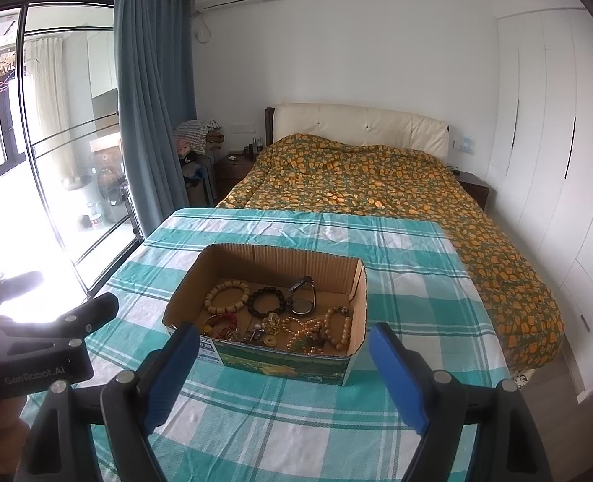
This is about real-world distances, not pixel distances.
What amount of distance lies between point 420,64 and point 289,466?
8.437 feet

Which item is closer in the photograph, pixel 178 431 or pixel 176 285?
pixel 178 431

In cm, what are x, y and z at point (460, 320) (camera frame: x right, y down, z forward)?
(31.6, 14.7, 40.1)

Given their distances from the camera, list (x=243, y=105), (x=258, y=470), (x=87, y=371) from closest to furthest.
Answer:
1. (x=87, y=371)
2. (x=258, y=470)
3. (x=243, y=105)

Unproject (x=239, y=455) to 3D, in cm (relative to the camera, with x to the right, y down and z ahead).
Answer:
(-6.7, 26.5, 23.1)

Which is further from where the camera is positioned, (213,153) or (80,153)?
(213,153)

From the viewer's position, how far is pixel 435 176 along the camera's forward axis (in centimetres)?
181.0

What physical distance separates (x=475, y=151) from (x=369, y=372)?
2.567 metres

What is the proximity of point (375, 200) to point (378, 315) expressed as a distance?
3.821 feet

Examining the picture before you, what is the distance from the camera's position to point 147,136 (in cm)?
146.5

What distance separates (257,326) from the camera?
1.325 feet

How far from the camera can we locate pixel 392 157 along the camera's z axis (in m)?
1.930

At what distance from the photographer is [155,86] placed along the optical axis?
1.420 m

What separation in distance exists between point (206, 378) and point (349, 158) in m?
1.889

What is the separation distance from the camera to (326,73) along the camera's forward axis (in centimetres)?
188.3

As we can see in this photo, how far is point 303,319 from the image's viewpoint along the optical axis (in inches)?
16.58

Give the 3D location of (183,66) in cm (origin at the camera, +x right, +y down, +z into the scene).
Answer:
(-104.1, -168.8, 187.1)

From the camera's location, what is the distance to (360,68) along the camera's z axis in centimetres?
180.3

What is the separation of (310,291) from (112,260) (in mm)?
1683

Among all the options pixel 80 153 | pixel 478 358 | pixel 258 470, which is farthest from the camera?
pixel 80 153

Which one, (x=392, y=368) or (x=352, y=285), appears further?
(x=352, y=285)

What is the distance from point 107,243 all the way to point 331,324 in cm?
199.9

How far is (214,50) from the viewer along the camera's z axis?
1855 millimetres
